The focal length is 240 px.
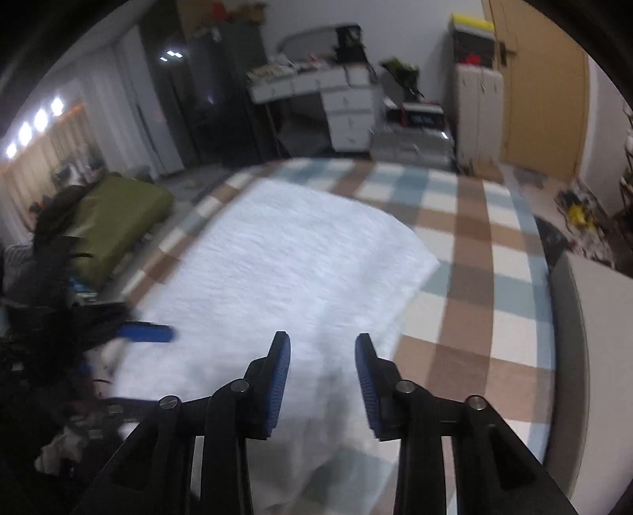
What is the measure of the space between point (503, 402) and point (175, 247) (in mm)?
566

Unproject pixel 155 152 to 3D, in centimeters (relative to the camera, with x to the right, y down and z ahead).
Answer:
(-217.9, -162.8, 236.0)

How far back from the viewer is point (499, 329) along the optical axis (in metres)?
0.21

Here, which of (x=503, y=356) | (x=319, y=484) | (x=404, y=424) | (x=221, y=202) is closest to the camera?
(x=404, y=424)

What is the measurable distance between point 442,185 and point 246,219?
1.279 feet

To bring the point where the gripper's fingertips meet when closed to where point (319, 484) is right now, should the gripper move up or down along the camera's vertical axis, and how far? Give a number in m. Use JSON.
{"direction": "down", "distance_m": 0.139}

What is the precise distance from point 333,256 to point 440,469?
0.712 ft

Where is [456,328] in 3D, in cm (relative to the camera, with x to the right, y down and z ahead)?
(14.5, 5.6, 22.8)

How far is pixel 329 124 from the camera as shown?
57.13 inches

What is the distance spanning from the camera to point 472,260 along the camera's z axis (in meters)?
0.29

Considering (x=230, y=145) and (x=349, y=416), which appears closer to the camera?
(x=349, y=416)

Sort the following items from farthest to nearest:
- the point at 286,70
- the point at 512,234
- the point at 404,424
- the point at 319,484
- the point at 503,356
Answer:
the point at 286,70 > the point at 512,234 > the point at 503,356 > the point at 319,484 > the point at 404,424

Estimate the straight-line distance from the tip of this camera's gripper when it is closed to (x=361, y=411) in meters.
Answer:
0.11

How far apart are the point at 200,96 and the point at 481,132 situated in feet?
7.47

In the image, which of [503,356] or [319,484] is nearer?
[319,484]

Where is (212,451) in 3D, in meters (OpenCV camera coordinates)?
(-0.029, 0.048, 0.049)

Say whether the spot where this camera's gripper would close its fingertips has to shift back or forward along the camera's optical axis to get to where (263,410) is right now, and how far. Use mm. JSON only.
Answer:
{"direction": "back", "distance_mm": 57}

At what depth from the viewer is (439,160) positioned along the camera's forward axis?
1.09 metres

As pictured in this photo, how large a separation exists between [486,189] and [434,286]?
1.039 feet

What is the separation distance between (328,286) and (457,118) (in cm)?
141.6

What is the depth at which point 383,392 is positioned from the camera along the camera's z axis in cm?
8.0

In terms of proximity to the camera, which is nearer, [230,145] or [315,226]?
[315,226]

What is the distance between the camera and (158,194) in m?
0.40

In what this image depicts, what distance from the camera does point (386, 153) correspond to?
3.984ft

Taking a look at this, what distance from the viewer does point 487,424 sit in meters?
0.05

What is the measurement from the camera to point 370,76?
3.797 feet

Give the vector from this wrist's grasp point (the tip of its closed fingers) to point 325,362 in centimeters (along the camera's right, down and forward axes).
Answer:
(0.3, 4.0, 7.8)
